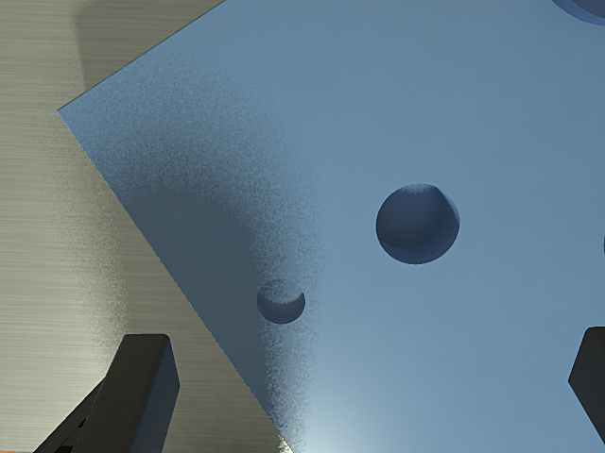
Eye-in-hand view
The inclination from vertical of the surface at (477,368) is 90°.
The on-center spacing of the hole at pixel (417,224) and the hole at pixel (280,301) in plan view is 46 millimeters.
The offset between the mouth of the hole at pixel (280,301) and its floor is 4 millimeters.
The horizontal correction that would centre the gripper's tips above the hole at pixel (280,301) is 25 millimeters.
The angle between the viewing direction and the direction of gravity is 14°.
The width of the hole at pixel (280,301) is 15 millimeters.
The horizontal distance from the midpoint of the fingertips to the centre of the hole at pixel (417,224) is 21 millimeters.
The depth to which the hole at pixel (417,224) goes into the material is 16 millimeters.
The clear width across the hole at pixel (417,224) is 24 millimeters.
